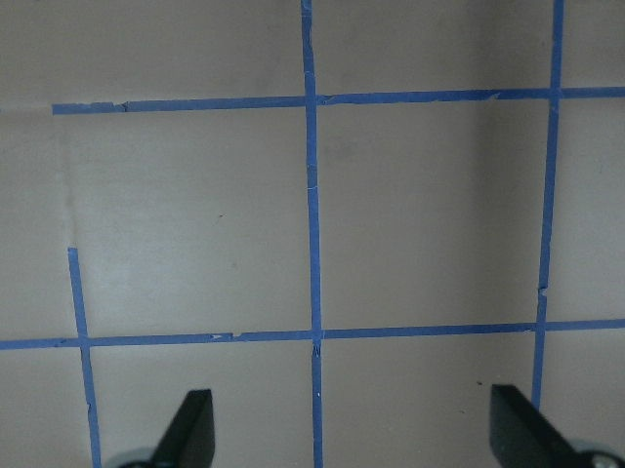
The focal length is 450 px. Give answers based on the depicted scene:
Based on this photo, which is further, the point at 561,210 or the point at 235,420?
the point at 235,420

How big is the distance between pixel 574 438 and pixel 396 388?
0.213m

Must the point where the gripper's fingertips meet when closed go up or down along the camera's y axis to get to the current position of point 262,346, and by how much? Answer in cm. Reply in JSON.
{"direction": "down", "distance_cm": 6.3}

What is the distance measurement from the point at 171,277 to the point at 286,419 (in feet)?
0.659

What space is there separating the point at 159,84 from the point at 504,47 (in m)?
0.332

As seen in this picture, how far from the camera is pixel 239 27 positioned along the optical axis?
1.405 feet

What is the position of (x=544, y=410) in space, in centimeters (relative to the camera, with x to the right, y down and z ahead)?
(25.5, 19.7, 50.3)

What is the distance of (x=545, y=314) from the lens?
1.583ft

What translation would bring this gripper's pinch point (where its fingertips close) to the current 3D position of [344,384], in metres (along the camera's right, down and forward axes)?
(0.021, 0.106, 0.334)

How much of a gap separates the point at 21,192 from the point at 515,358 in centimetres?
54.1

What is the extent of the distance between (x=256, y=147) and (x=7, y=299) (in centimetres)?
30.7

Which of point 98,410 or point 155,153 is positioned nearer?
point 155,153

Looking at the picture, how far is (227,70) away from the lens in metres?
0.435

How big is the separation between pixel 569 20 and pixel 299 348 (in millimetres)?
421

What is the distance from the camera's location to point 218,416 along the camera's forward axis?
1.637 ft

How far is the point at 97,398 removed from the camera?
1.620ft

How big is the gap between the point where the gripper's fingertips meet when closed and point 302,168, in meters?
0.318

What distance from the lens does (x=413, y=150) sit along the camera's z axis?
451 millimetres

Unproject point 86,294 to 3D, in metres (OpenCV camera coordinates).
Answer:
(-0.238, 0.064, 0.473)

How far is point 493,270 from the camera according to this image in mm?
473

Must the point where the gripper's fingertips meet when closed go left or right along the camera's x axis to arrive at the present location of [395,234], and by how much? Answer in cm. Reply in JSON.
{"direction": "right", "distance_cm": 7.1}

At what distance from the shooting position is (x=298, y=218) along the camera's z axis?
0.461 metres

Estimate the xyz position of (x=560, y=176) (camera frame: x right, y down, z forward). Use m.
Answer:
(0.247, -0.058, 0.457)

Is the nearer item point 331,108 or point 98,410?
point 331,108

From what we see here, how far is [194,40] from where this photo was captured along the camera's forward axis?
1.410ft
